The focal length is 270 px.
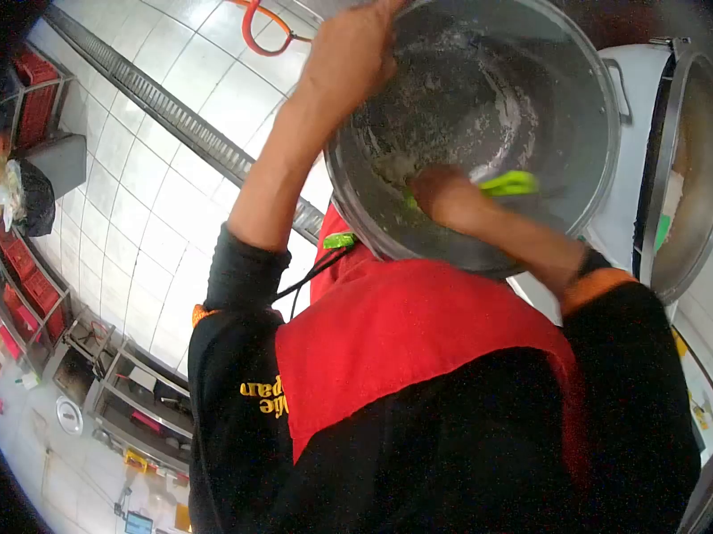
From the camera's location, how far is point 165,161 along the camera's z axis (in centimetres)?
104.1

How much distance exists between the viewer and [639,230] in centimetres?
20.3

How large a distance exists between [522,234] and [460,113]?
12.92 inches

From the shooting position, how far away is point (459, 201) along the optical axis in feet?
0.871

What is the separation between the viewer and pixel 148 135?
995 mm

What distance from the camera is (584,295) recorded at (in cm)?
19.5

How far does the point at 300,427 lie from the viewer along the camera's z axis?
138mm

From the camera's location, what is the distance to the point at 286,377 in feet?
0.550

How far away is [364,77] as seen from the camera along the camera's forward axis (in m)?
0.159

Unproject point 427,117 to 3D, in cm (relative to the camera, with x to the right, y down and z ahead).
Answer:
(12.4, -27.4, 43.4)

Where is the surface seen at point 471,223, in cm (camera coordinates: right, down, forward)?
(11.6, -4.5, 25.7)

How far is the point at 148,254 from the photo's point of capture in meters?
1.328

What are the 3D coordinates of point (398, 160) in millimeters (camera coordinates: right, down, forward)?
(75, -194, 468)
